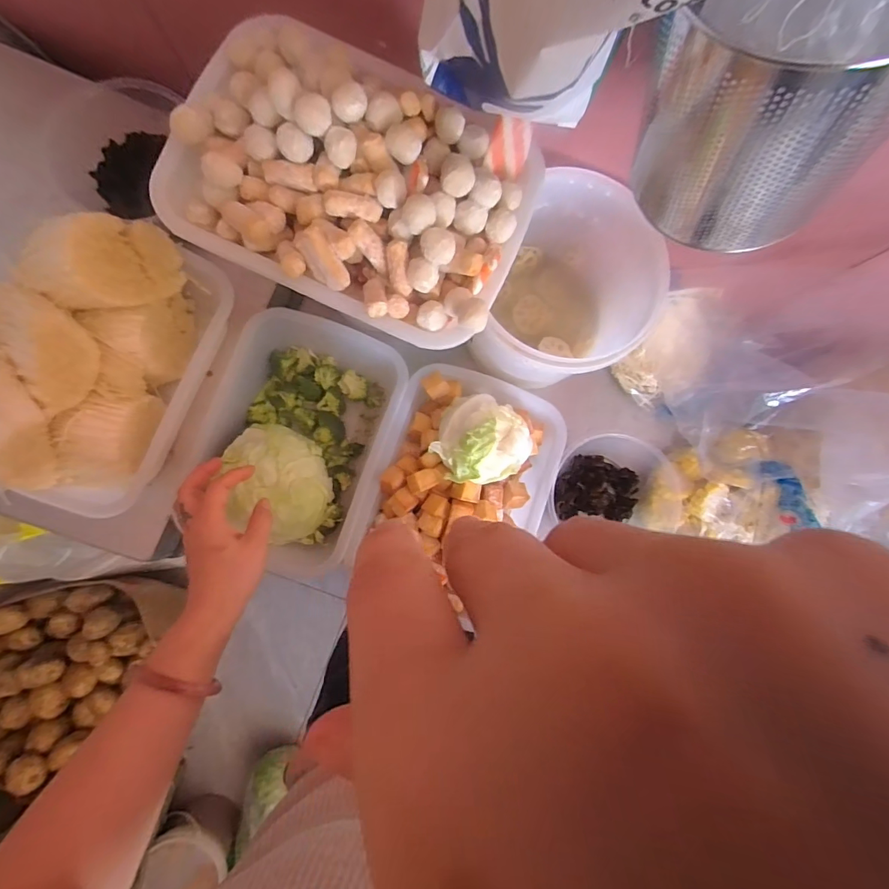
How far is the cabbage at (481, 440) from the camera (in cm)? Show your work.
Edges: (429, 446), (534, 446)
True span ≈ 12.3 cm
Span in the image = 534 - 429 = 105 px
Focal length ≈ 450 px
Distance from the camera = focal length × true span / span in the image = 450 × 12.3 / 105 = 52.7 cm
